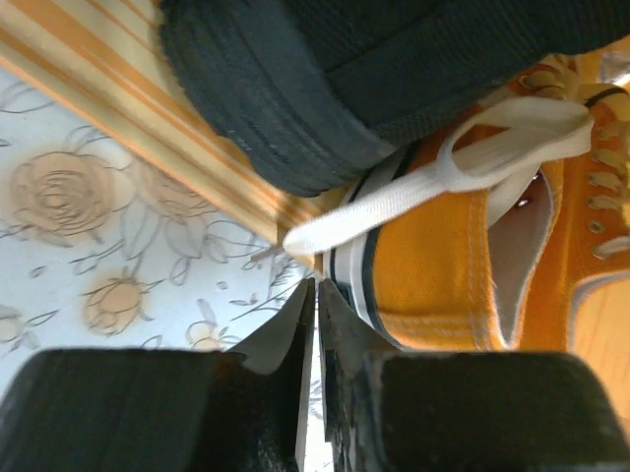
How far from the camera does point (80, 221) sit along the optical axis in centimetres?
12.3

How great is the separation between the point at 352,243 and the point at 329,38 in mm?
65

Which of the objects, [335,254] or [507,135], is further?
[335,254]

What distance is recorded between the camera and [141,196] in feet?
0.440

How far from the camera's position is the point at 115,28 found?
113 millimetres

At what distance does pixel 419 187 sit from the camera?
0.110m

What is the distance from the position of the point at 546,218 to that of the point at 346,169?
7.4cm

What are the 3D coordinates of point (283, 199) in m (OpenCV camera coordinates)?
(-0.013, -0.016, 0.151)

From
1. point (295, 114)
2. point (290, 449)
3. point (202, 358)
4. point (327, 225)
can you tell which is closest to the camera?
point (202, 358)

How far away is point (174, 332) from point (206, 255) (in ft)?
0.102

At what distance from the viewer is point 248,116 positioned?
0.336 ft

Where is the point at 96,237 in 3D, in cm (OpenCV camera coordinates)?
(-7.3, -0.1, 12.6)

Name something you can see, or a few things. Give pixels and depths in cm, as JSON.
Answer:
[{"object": "orange shoe", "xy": [443, 261], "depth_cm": 11.1}, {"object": "black shoe", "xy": [295, 88], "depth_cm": 9.2}]

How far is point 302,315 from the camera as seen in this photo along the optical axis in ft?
0.344

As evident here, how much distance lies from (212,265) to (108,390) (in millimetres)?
122

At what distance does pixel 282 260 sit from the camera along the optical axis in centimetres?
17.0

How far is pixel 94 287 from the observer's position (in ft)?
0.416

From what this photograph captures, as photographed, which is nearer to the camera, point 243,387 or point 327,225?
point 243,387
